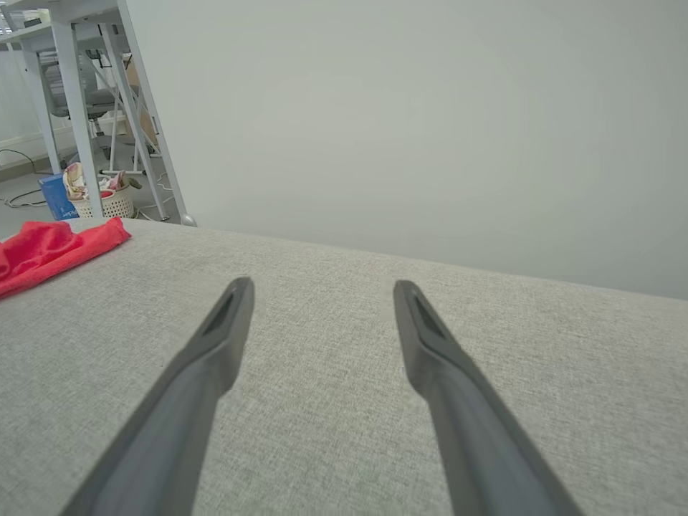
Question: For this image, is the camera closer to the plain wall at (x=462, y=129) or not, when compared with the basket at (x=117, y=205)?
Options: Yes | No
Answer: Yes

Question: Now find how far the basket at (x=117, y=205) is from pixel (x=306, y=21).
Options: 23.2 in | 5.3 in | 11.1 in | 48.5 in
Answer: 48.5 in

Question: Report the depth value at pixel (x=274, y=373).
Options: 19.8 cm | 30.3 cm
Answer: 19.8 cm

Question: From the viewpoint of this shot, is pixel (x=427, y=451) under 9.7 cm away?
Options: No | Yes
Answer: No

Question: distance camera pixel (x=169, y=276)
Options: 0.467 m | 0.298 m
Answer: 0.298 m

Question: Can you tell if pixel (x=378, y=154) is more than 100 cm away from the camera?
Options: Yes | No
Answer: No

